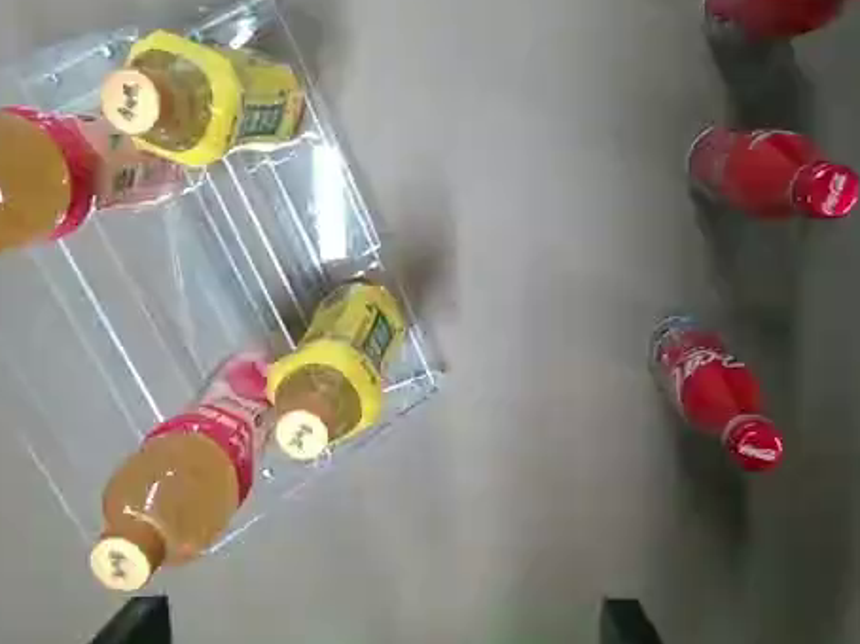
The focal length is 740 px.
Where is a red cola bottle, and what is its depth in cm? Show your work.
Pixel: (705, 381)
Opposite edges: (682, 418), (749, 372)
Size in pixels = sqrt((749 - 682)^2 + (418 - 372)^2) = 81 px
True size ≈ 5.1 cm
Distance = focal length * true size / size in pixels = 740 * 5.1 / 81 = 46.6 cm
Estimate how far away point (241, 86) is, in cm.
38.5
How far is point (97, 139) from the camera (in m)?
0.387
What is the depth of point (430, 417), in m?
0.621
